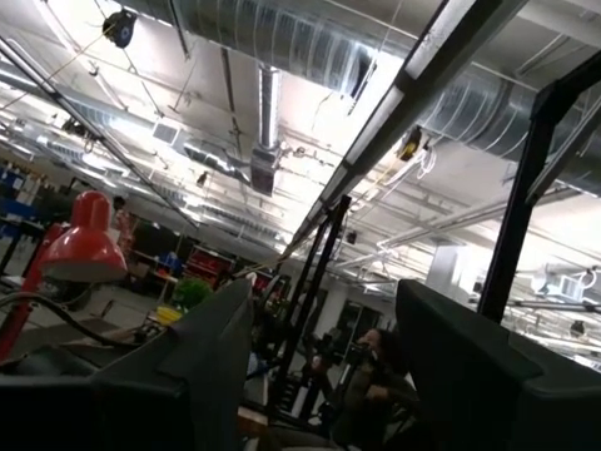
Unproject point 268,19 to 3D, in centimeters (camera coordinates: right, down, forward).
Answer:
(-18.4, -118.3, 232.6)

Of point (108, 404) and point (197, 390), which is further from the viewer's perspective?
point (197, 390)

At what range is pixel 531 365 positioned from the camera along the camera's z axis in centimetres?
6.3

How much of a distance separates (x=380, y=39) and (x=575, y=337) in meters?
5.015

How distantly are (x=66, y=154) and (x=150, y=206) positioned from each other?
1.330 meters

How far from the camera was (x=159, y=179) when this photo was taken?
5.926 m

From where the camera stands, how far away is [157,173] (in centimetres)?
591.7

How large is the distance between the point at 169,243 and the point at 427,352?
6132 millimetres

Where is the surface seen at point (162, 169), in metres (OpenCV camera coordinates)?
(-2.031, -0.816, 5.915)

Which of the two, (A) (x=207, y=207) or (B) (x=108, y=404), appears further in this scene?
(A) (x=207, y=207)

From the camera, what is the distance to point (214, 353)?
6.7 cm

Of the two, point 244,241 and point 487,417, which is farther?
point 244,241

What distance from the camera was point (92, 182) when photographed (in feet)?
19.233

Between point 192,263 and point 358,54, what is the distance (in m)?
4.240

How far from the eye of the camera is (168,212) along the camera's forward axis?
6.035 metres

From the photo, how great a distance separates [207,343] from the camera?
0.068 meters

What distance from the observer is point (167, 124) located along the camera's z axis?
527.8cm
